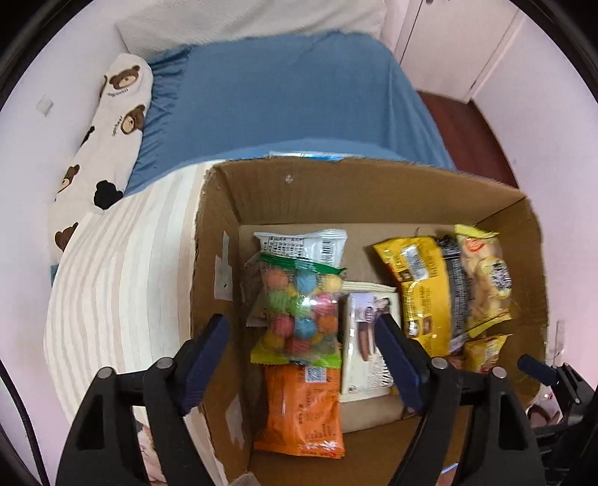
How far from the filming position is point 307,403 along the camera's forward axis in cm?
16.4

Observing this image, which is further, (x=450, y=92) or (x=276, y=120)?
(x=450, y=92)

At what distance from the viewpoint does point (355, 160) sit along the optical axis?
140 mm

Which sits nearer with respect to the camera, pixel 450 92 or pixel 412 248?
pixel 412 248

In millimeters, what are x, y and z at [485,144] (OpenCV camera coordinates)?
(1582, -926, 1335)

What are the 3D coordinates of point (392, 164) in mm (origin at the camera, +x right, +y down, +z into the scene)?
(65, -62, 144)

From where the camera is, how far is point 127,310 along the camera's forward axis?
206 millimetres

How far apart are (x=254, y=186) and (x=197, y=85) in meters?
1.02

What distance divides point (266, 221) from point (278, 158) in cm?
9.7

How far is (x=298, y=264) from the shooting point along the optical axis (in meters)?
0.19

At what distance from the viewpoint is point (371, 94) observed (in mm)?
742

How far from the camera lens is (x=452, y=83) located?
48.32 inches

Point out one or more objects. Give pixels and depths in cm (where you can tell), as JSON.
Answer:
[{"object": "cream striped cover", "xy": [123, 280], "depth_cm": 21.5}, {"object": "white biscuit packet", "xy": [364, 336], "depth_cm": 18.7}, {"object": "open cardboard box", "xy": [373, 194], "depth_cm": 18.2}, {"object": "bear-print pillow", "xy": [111, 131]}, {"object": "orange packet", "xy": [302, 411], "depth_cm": 16.1}, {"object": "blue sheet", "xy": [280, 93], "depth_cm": 74.5}]

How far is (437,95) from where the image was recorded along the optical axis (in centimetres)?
141.1

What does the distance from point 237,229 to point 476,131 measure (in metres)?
2.21

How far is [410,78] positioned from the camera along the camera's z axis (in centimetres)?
127.4

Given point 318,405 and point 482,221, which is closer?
point 318,405

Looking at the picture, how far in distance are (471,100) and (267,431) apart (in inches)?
102.80
